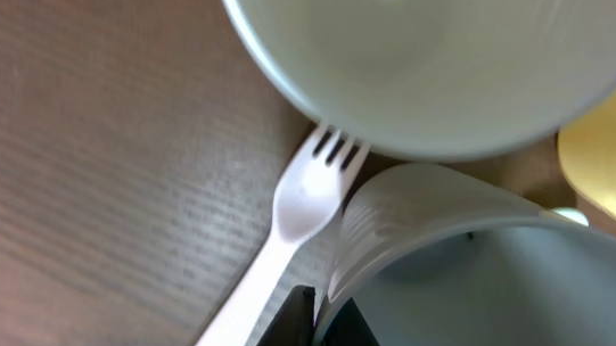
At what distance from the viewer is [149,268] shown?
15.9 centimetres

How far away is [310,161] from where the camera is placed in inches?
5.67

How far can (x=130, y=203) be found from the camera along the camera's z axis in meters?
0.152

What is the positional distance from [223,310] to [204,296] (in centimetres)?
1.0

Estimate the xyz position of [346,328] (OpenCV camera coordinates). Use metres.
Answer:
(0.007, 0.030, 0.070)

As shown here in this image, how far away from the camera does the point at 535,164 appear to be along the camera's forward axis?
14.5 cm

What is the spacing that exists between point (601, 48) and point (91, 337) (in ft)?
0.679

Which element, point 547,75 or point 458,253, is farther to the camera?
point 458,253

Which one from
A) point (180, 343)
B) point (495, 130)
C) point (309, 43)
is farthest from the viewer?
point (180, 343)

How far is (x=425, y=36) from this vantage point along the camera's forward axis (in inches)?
5.30

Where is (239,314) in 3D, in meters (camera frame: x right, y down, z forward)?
(-0.030, 0.063, 0.163)

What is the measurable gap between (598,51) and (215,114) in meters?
0.118

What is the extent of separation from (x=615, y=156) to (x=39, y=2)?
0.710 ft

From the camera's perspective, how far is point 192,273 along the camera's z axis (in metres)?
0.159

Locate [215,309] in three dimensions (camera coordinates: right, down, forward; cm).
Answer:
(-4.1, 6.0, 16.3)

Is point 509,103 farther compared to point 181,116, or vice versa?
point 181,116

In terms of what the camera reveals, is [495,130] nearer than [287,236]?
Yes

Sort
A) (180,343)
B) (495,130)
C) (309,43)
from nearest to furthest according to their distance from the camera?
(495,130), (309,43), (180,343)

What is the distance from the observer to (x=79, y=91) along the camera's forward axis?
142mm

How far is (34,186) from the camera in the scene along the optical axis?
151mm

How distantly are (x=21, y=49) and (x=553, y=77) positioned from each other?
0.171 meters

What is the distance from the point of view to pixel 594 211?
149mm

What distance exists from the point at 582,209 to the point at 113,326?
20.9 cm
